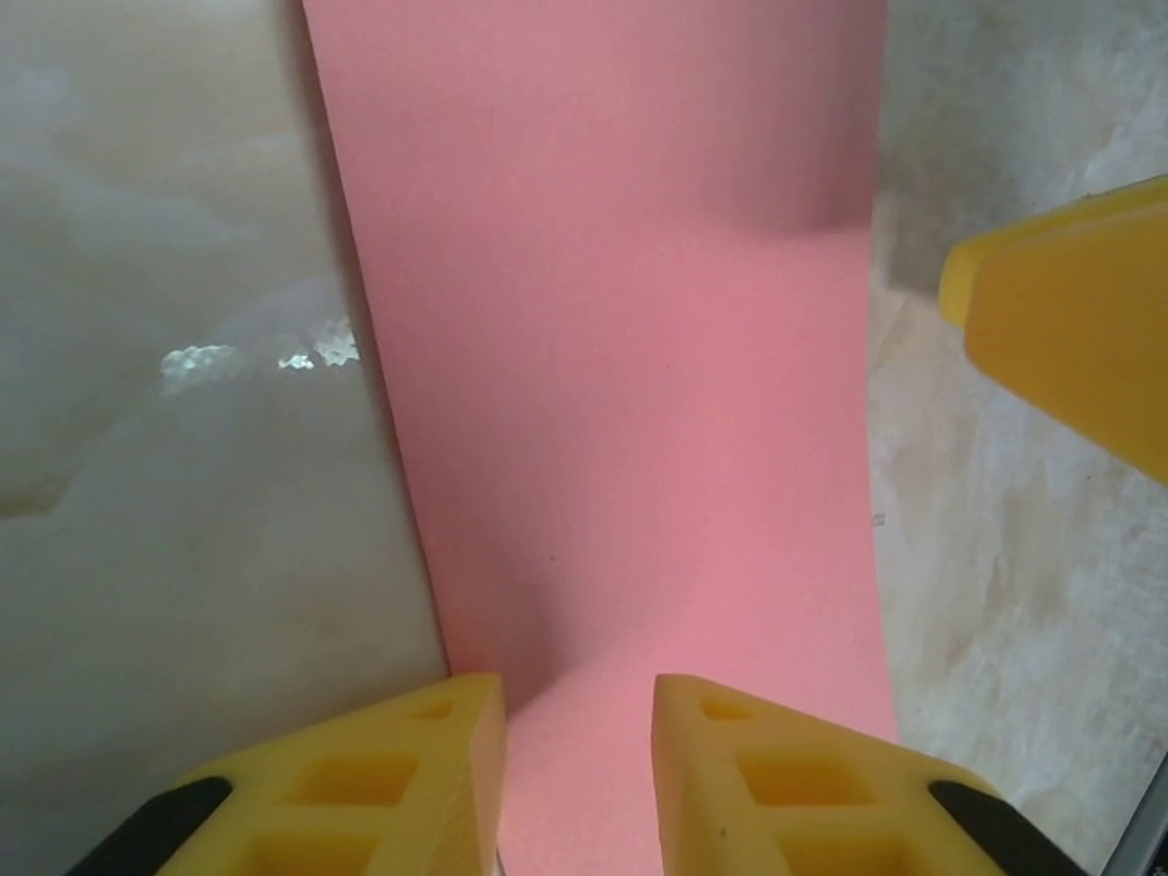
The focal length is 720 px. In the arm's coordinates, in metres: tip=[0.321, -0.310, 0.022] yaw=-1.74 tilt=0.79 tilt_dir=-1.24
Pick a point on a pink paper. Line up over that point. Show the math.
Pink paper: at (603, 192)
Spot straight below the gripper: (541, 686)
Offset right in the image ≈ 0.010 m
Offset up in the image ≈ 0.068 m
Image right, in the arm's axes = (cos(yaw), sin(yaw)) = (cos(-1.74), sin(-1.74)) = (-0.168, -0.986)
Image up, in the arm's axes = (-sin(yaw), cos(yaw)) = (0.986, -0.168)
Move = offset right * image right + offset up * image up = 0.010 * (-0.168, -0.986) + 0.068 * (0.986, -0.168) = (0.065, -0.021) m
Target = tip + move = (0.321, -0.310) + (0.065, -0.021) = (0.386, -0.331) m
Distance to move = sqrt(0.065^2 + (-0.021)^2) = 0.068 m
Already lined up (within 0.02 m)? 0.068 >= 0.02, so no
